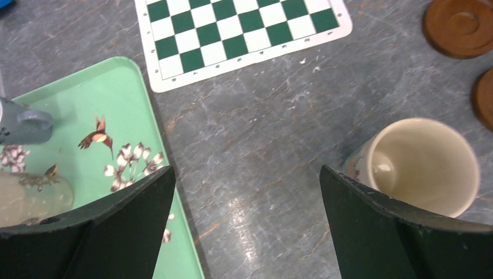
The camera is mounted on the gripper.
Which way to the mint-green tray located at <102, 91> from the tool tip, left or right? Left
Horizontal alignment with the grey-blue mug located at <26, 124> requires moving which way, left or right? Left
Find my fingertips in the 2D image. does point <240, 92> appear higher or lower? Higher
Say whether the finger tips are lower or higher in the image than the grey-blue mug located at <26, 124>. Lower
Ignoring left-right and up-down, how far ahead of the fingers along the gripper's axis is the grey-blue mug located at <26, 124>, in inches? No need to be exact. 7in
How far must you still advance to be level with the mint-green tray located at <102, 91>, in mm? 249mm
